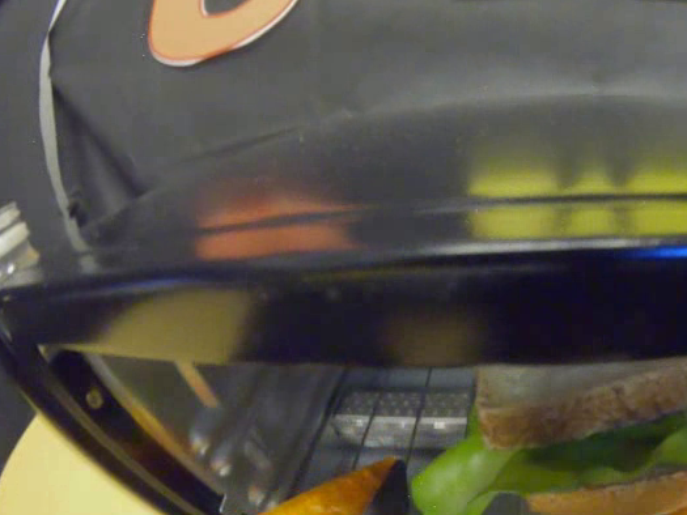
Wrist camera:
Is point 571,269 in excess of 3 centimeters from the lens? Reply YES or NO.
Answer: YES
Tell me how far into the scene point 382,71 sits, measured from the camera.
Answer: 44.9 centimeters
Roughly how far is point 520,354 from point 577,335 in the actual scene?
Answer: 1.0 centimeters
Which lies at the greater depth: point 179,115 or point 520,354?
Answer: point 179,115
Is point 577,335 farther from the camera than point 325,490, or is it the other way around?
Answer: point 325,490
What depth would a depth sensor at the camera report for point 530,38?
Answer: 37.3 centimeters
